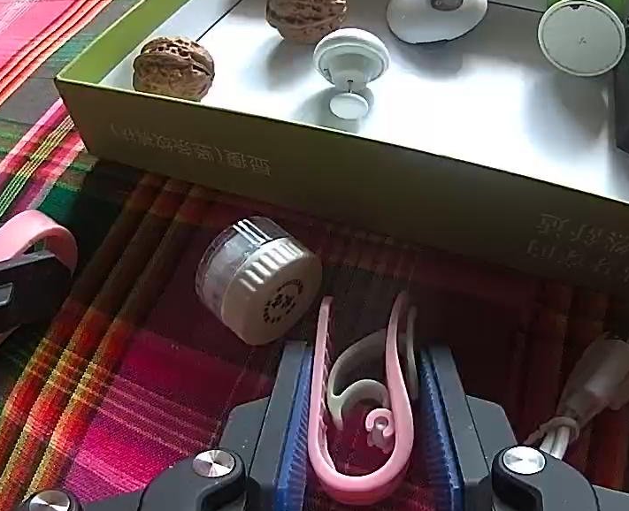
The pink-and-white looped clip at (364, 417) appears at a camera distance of 11.2 cm.
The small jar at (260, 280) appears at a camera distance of 11.8 cm.
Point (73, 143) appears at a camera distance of 19.5 cm.
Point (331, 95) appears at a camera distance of 18.9 cm.
